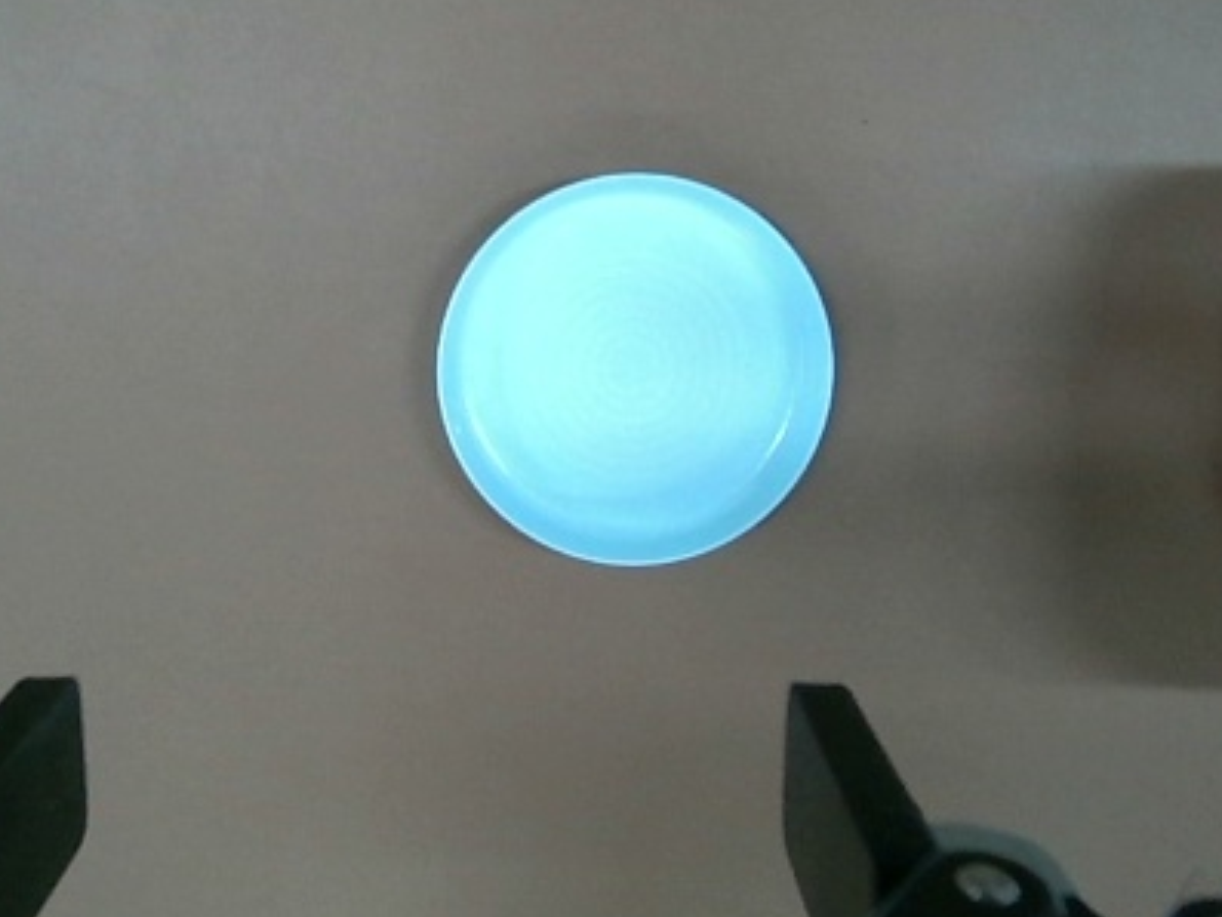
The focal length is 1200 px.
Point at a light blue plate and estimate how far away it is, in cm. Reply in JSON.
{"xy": [638, 340], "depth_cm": 57.4}
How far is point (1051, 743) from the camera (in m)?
0.596
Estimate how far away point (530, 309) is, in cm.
57.2
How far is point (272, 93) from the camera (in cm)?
56.7
